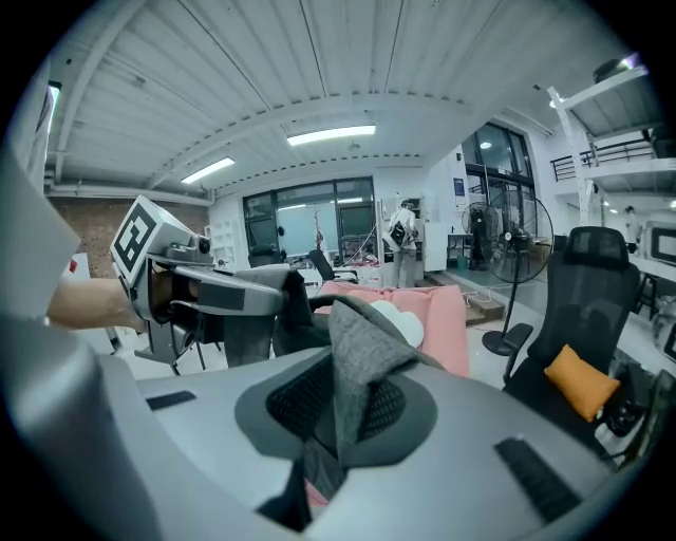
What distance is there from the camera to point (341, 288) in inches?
31.70

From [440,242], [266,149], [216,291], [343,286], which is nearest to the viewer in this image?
[216,291]

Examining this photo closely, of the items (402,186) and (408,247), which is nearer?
(408,247)

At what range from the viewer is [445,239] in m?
3.036

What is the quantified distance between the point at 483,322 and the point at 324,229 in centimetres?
375.9

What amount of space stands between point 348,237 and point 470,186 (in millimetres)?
3760

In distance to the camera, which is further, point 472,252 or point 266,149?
point 472,252

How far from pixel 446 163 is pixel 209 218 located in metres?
6.607

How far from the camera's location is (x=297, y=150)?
2.665 m

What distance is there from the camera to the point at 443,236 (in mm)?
3025

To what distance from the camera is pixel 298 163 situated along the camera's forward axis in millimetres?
3238

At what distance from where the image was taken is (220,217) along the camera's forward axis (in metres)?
3.790

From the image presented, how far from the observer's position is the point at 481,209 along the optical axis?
3.053m

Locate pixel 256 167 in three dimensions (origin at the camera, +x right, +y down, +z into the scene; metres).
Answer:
(-1.975, -2.333, 3.021)

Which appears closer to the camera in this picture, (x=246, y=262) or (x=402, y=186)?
(x=402, y=186)

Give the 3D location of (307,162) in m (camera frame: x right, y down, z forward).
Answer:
(-0.812, -2.508, 3.277)

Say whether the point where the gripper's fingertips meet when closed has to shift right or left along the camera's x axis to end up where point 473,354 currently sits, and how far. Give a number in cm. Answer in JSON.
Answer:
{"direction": "right", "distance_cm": 131.9}

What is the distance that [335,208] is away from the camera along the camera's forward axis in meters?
3.925

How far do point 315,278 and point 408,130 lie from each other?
3.604m

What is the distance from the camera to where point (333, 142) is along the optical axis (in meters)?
2.523

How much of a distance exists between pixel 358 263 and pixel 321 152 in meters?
2.621

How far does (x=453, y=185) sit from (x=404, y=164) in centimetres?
134.4

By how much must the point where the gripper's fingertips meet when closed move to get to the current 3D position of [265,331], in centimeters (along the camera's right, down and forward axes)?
(-6.5, 0.4, 2.9)

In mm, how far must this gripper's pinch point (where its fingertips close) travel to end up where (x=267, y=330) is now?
69

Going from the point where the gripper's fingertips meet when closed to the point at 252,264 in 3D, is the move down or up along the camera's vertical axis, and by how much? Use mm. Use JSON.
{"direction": "up", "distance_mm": 136}

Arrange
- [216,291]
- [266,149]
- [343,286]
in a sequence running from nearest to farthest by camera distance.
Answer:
1. [216,291]
2. [343,286]
3. [266,149]

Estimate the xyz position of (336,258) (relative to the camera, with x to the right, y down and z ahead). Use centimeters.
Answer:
(-16.6, -29.9, 419.7)
